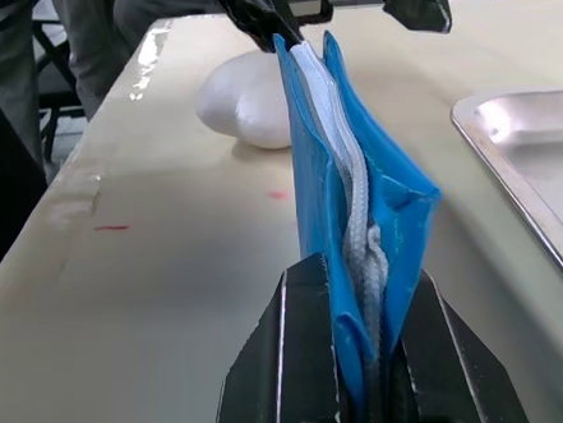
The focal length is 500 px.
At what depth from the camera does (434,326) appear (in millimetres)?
68

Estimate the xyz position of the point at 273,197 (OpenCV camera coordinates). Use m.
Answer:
(-0.004, -0.007, 0.257)

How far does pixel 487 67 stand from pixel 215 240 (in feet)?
0.979

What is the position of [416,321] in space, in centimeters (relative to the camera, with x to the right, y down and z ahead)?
(1.9, 1.5, 6.8)

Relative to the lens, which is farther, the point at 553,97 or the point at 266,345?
the point at 553,97

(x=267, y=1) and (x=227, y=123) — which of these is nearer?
(x=267, y=1)

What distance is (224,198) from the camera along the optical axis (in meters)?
0.262

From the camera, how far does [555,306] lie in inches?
6.67

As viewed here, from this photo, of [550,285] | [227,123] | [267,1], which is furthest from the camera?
[227,123]

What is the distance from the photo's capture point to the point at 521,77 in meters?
0.382

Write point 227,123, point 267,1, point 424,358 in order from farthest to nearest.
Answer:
point 227,123
point 267,1
point 424,358

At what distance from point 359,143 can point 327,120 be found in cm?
1.1

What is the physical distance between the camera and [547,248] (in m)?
0.183

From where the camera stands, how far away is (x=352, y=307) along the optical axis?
0.221ft

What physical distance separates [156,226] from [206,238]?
0.030 metres

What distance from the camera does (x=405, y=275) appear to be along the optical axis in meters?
0.068

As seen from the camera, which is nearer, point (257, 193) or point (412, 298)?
point (412, 298)

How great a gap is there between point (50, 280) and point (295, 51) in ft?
0.504

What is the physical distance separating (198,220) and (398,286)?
187 millimetres

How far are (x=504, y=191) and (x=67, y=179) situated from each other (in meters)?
0.236

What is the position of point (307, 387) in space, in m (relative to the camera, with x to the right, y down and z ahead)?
(0.003, 0.021, 0.059)

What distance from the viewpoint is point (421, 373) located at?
6.0 centimetres

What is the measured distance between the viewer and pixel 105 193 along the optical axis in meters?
0.277
